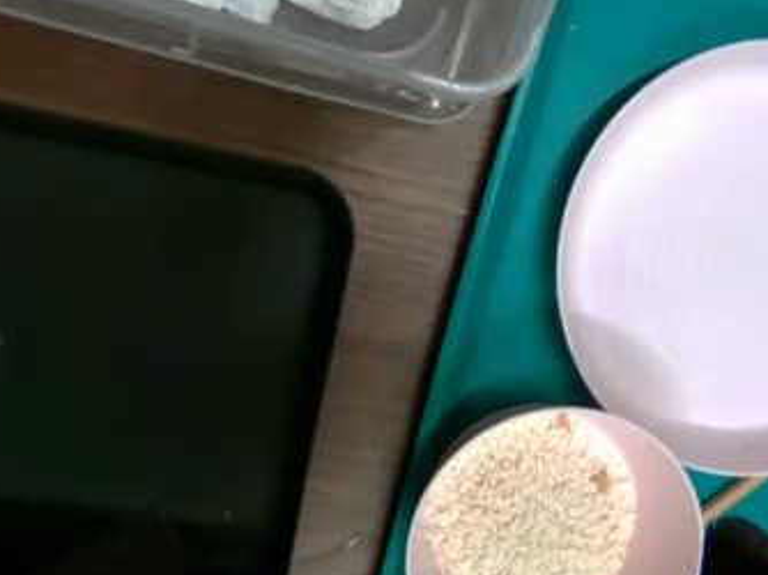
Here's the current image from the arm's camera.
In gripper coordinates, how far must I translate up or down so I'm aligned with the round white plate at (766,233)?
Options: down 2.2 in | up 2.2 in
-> down 2.2 in
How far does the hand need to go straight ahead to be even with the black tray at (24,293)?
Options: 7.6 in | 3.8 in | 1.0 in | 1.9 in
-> 7.6 in
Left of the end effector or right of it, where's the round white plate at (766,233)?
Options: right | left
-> right
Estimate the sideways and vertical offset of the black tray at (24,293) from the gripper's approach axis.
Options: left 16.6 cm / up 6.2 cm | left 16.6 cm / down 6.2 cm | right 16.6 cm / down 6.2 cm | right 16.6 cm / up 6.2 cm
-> left 16.6 cm / down 6.2 cm
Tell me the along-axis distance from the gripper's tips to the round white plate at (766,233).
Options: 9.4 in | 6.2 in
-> 9.4 in
